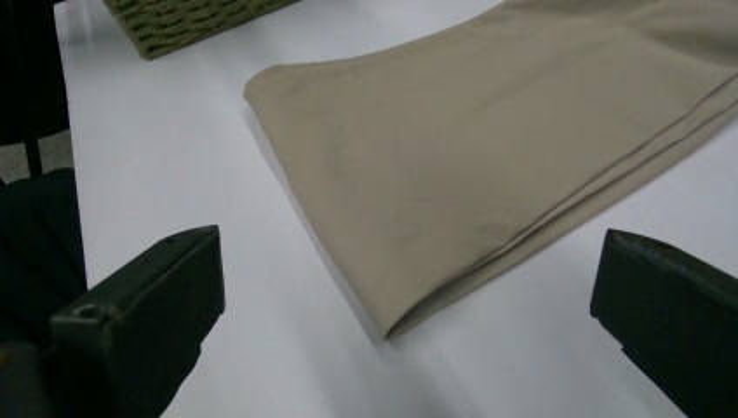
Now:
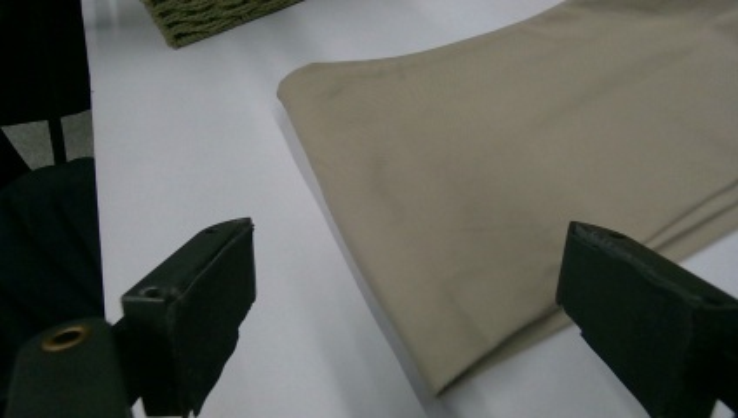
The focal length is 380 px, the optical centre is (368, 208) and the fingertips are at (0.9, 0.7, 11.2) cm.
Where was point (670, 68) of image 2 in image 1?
[588, 59]
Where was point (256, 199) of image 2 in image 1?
[227, 188]
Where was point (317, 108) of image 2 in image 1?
[280, 105]
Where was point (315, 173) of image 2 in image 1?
[280, 161]
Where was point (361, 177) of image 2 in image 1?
[321, 162]
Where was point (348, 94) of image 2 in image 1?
[308, 91]
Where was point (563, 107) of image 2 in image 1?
[497, 94]
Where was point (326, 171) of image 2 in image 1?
[289, 158]
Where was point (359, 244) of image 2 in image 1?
[319, 218]
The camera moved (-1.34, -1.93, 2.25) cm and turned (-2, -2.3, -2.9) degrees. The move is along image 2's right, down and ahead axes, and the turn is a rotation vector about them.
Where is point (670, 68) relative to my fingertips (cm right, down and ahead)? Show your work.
Match in image 1: (588, 59)
Lens distortion: small
Corrected for the turn = (588, 59) rotated by (2, 2.3, 2.9) degrees = (620, 52)
Shift in x = 620 - 670 = -50 px
Pixels from centre = 620 - 368 = 252 px
Depth = (focal length * move right - pixels from centre * move ahead) / shift = (380 * (-1.34) - 252 * 2.25) / (-50) = (-509.2 - 567) / (-50) = -1076.2 / (-50) = 21.5 cm
Right of the camera: about 17.3 cm
Down from the camera: about -8.0 cm
Offset = (right, down, depth) - fingertips = (17.3, -8.0, 21.5) - (0.9, 0.7, 11.2) = (16.4, -8.7, 10.3) cm
Between the fingers? no
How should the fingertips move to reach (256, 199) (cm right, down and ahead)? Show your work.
Match in image 1: (227, 188)
Lens distortion: small
Corrected for the turn = (227, 188) rotated by (2, 2.3, 2.9) degrees = (245, 168)
Shift in y = 168 - 199 = -31 px
Pixels from centre = 168 - 208 = -40 px
Depth = (focal length * move down - pixels from centre * move ahead) / shift = (380 * (-1.93) - (-40) * 2.25) / (-31) = (-733.4 - (-90)) / (-31) = -643.4 / (-31) = 20.8 cm
Right of the camera = (x - centre x) * depth / focal length = (256 - 368) * 20.8 / 380 = -6.1 cm
Down from the camera = (y - centre y) * depth / focal length = (199 - 208) * 20.8 / 380 = -0.5 cm
Offset = (right, down, depth) - fingertips = (-6.1, -0.5, 20.8) - (0.9, 0.7, 11.2) = (-7.0, -1.2, 9.6) cm
Between the fingers? no
